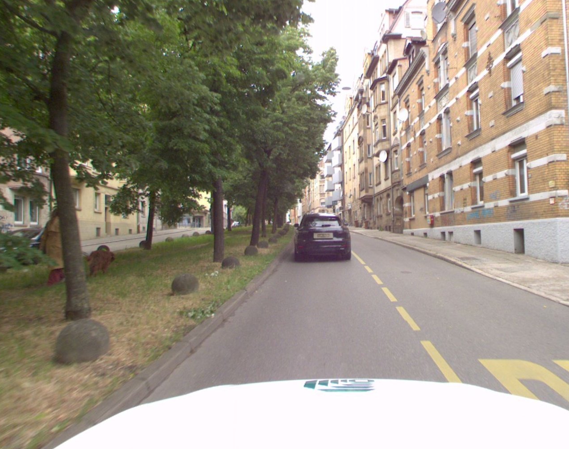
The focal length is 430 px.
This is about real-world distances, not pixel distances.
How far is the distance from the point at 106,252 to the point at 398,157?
22321mm

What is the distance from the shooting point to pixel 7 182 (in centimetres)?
544

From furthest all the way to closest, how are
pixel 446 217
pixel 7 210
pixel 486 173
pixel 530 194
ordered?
pixel 446 217, pixel 486 173, pixel 530 194, pixel 7 210

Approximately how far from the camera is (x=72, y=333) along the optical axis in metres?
5.73

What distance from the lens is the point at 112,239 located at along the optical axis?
38.6 metres

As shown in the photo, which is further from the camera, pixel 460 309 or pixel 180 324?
pixel 460 309

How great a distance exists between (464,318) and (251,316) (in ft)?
10.9

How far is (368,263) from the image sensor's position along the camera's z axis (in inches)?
539

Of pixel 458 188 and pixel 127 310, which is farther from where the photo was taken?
pixel 458 188

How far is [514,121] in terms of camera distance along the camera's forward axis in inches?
569

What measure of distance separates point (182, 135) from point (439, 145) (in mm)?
16136

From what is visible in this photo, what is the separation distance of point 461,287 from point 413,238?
55.3ft

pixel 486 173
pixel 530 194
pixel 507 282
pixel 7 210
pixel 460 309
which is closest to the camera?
pixel 7 210

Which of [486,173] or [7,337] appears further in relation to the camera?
[486,173]

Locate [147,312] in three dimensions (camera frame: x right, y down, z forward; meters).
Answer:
(-2.02, 1.31, 6.90)

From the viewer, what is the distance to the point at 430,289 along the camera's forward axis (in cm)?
885

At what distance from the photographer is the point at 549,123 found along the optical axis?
482 inches

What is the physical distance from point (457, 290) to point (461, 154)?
12912 mm

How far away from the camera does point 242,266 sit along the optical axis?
39.5ft

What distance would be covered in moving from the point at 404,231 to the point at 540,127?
1951cm

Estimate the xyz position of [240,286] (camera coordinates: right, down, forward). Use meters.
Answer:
(-0.81, 1.24, 8.88)

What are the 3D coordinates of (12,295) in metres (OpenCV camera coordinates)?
(-5.31, 1.38, 9.34)

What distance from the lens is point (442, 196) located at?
2317 cm
